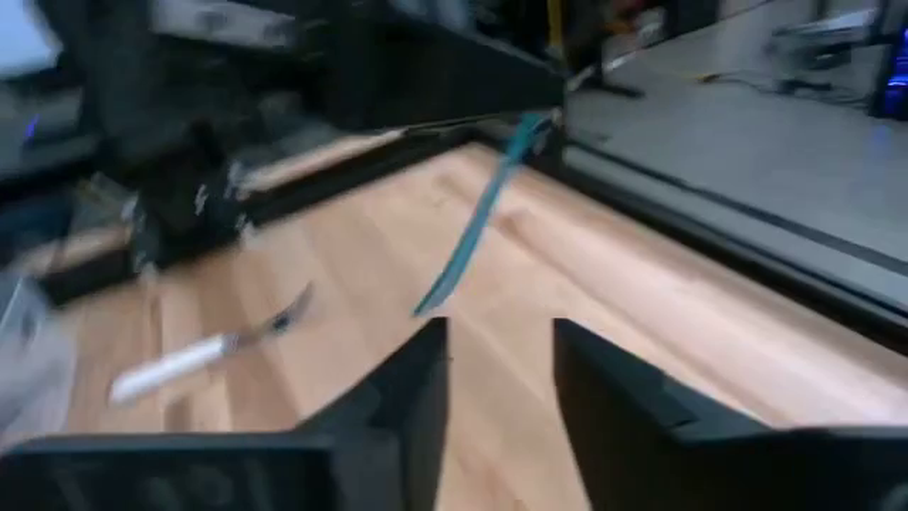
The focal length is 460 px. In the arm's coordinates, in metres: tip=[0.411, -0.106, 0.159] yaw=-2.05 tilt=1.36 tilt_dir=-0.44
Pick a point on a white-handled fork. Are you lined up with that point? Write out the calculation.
White-handled fork: at (213, 352)
Where the gripper would land if lowered vertically: below the picture
Offset right in the picture: about -0.245 m
Offset up in the picture: about 0.186 m
Picture right, in the arm's axes = (cos(yaw), sin(yaw)) = (cos(-2.05), sin(-2.05)) = (-0.461, -0.887)
Picture up, in the arm's axes = (-sin(yaw), cos(yaw)) = (0.887, -0.461)
Move = offset right * picture right + offset up * picture up = -0.245 * (-0.461, -0.887) + 0.186 * (0.887, -0.461) = (0.278, 0.132) m
New position = tip + move = (0.411, -0.106) + (0.278, 0.132) = (0.689, 0.026) m
Length of the move = sqrt(0.278^2 + 0.132^2) = 0.308 m
Lined up (within 0.02 m)? 0.308 >= 0.02, so no
